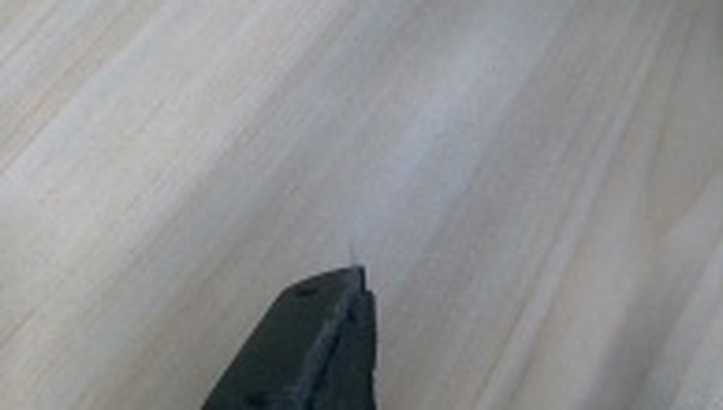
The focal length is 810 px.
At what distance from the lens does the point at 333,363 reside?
8.4cm

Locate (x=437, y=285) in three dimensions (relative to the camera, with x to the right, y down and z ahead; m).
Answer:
(0.014, 0.015, 0.149)

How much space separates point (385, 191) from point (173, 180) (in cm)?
4.2

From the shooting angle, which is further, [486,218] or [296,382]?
[486,218]

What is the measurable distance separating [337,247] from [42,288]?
0.179 feet

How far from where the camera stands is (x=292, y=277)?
0.505 ft

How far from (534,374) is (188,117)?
0.292 ft

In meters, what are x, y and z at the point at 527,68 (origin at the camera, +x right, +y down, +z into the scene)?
(0.036, -0.029, 0.172)

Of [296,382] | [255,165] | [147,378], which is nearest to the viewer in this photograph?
[296,382]

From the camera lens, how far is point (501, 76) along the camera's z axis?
172 mm

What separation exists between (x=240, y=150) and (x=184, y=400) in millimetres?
52

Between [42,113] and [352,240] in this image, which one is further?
[42,113]

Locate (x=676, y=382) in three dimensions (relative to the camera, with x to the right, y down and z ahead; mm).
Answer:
(55, 31, 134)

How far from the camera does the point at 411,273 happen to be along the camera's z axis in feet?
0.497

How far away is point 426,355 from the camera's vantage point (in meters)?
0.143

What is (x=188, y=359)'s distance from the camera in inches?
5.84

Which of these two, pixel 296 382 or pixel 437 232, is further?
pixel 437 232

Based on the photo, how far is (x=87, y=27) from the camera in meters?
0.192

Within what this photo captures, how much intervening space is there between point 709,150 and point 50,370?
0.131 m

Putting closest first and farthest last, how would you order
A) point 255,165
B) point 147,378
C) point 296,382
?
point 296,382, point 147,378, point 255,165

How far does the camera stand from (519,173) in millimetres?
159

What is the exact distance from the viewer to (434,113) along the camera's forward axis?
0.169 metres

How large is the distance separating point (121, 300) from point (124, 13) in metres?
0.070
